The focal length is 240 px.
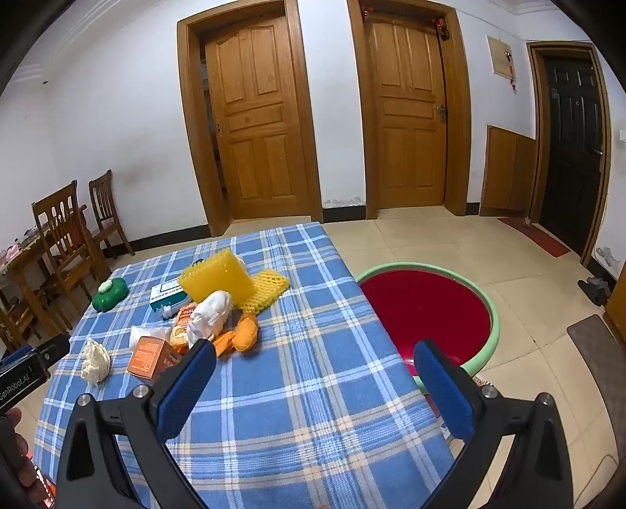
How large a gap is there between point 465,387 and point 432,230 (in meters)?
1.85

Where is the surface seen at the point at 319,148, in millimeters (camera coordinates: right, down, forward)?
(42, -906, 1593)

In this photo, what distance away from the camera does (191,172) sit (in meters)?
1.64

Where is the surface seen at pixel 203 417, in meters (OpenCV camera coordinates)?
(-0.108, 0.142, 0.183)

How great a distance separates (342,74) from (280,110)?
0.59 m

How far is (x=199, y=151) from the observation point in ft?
5.08

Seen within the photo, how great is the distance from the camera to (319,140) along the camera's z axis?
1557mm

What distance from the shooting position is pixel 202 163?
5.270ft

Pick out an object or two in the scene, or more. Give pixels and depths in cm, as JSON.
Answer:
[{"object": "carton", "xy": [150, 358], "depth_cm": 19.3}]

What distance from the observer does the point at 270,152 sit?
182.8cm

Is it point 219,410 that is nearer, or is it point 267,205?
point 219,410

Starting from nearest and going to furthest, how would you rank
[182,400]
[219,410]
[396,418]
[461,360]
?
[182,400] < [396,418] < [219,410] < [461,360]

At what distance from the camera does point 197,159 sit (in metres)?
1.57

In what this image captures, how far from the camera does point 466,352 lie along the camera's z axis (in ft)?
1.11

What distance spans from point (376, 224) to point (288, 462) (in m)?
1.83

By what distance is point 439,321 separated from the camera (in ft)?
1.34

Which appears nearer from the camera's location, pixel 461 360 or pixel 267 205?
pixel 461 360

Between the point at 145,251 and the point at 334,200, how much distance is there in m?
1.87
